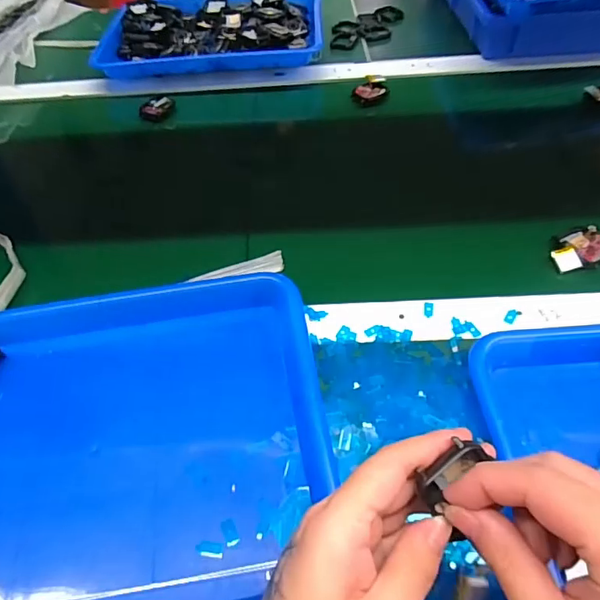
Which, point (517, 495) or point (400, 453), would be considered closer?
point (517, 495)

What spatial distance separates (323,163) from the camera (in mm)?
1067

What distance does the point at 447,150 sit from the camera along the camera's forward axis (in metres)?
0.995

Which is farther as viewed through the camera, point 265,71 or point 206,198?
point 206,198

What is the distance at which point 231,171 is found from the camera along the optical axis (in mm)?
1044

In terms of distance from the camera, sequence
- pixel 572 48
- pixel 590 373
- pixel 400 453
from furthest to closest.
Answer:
pixel 572 48
pixel 590 373
pixel 400 453

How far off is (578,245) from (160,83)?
0.565 m

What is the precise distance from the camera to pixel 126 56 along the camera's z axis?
2.287ft

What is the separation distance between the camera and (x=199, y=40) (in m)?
0.681

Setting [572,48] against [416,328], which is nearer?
[416,328]

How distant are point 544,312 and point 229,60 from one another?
51.3cm

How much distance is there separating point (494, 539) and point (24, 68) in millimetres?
825

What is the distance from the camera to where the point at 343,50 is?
27.99 inches

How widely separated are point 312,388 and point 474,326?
0.498 feet

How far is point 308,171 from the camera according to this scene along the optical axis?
3.523 feet

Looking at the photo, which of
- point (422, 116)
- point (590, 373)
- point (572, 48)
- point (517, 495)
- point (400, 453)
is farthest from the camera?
point (422, 116)

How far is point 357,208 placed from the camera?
1089mm

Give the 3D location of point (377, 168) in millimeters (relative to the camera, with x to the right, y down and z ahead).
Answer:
(171, -291, 1057)

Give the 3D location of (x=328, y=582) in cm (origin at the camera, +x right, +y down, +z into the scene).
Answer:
(1.1, 11.2, 19.1)

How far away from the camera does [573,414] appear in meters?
0.349

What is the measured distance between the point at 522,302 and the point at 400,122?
698 millimetres

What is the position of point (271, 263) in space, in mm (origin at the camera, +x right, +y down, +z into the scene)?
(-27, -34, 446)

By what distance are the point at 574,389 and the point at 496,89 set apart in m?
0.575
